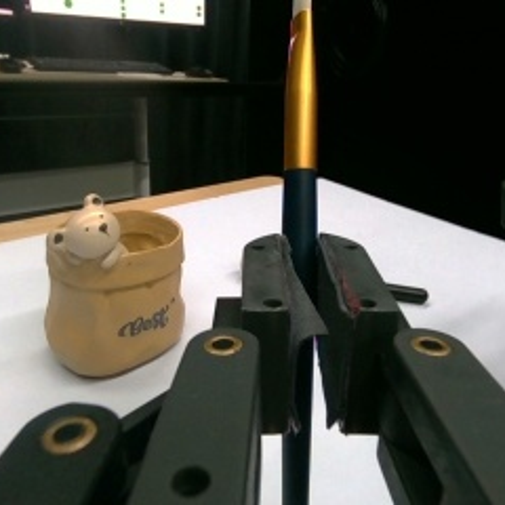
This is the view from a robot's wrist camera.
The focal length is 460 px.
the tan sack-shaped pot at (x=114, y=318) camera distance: 250 millimetres.
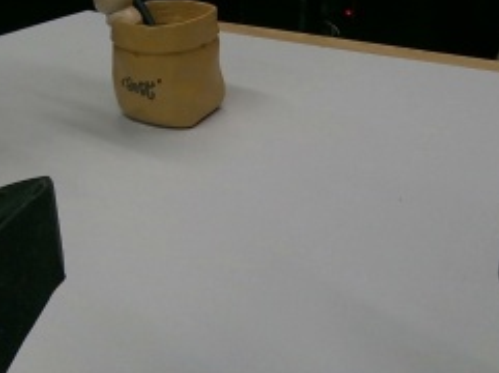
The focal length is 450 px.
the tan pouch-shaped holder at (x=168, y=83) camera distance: 312 millimetres.
